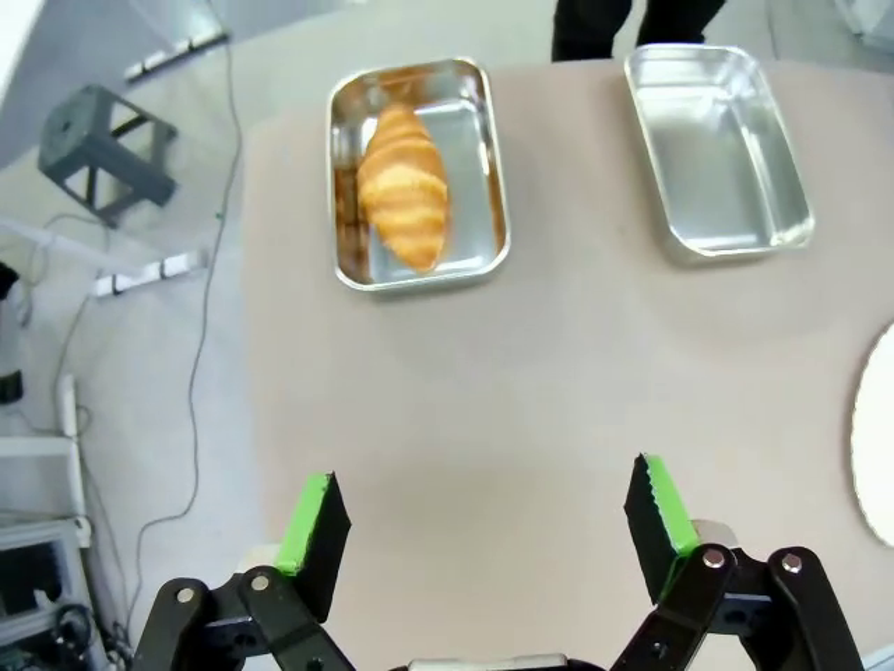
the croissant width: 6.4 cm.
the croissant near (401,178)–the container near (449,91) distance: 11.7 cm.
